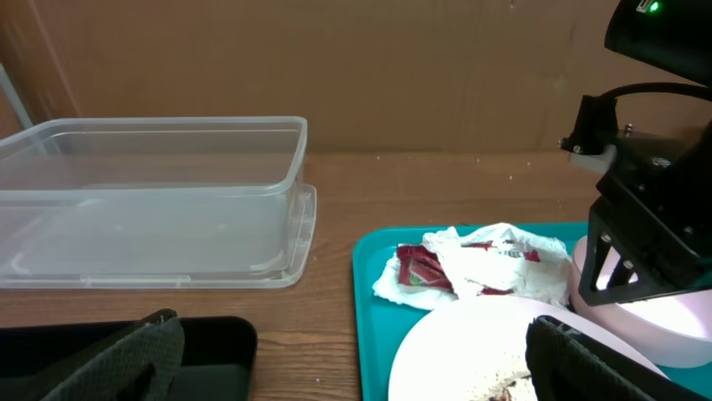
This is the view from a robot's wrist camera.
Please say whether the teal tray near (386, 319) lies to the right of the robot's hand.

Yes

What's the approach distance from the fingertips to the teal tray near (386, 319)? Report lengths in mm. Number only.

158

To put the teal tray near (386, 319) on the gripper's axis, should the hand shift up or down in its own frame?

down

